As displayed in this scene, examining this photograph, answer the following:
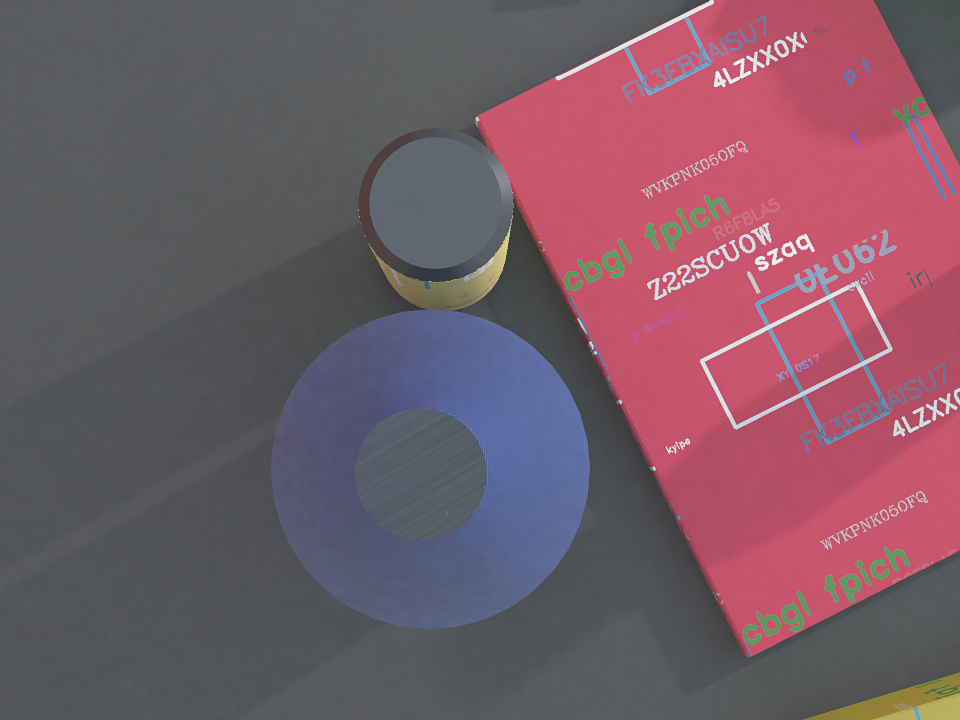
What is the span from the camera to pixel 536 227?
0.668 metres

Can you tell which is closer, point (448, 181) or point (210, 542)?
point (448, 181)

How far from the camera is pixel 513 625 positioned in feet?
2.207

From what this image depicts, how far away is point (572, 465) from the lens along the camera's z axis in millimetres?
434

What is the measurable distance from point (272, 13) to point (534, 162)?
0.130 m

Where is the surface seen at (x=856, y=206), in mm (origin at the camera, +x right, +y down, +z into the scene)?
(156, -64, 669)

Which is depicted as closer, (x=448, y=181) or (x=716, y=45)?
(x=448, y=181)

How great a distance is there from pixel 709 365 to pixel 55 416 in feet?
0.900

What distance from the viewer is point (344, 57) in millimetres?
685

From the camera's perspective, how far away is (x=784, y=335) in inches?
26.22

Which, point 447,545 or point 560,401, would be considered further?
point 560,401

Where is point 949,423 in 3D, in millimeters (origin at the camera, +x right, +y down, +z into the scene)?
(194, 26, 664)

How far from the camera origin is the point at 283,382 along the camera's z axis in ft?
2.223

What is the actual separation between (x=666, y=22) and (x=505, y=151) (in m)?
0.087

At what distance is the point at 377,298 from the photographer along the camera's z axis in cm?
68.0

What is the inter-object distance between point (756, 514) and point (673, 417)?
5.2 centimetres

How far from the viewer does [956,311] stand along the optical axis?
26.25 inches
